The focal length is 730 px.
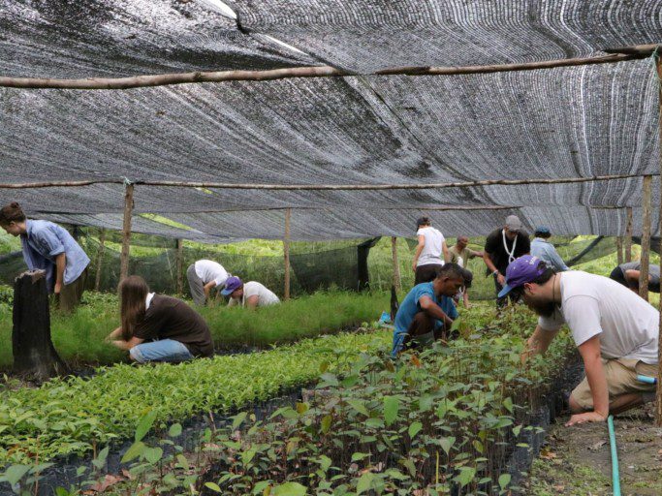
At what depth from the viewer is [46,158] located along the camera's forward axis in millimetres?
5921

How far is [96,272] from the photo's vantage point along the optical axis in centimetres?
1447

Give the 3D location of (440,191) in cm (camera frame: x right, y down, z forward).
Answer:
(123, -64, 828)

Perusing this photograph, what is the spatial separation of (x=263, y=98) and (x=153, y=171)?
234 centimetres

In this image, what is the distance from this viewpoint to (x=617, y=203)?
9465mm

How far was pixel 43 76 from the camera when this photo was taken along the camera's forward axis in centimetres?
403

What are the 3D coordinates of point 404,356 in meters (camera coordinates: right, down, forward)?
(0.40, 0.59, 4.04)

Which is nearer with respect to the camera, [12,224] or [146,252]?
[12,224]

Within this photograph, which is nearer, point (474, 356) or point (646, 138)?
point (474, 356)

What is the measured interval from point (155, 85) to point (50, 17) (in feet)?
3.39

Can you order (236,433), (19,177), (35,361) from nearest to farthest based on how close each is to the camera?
1. (236,433)
2. (35,361)
3. (19,177)

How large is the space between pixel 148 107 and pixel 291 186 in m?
2.82

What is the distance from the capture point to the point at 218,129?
5.12m

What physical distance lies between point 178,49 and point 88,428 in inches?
74.8

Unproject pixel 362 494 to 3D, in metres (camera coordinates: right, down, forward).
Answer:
(0.12, 0.90, 2.67)

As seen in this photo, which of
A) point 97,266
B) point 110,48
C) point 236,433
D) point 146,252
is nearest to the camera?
point 236,433

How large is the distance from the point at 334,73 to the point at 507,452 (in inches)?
86.7

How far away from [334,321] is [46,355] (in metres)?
4.78

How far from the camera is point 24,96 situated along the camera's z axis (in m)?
4.56

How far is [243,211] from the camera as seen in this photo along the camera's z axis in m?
10.9

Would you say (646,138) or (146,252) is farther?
(146,252)

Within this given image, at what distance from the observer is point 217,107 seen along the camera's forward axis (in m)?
4.72

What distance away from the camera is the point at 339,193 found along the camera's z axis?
8.20m
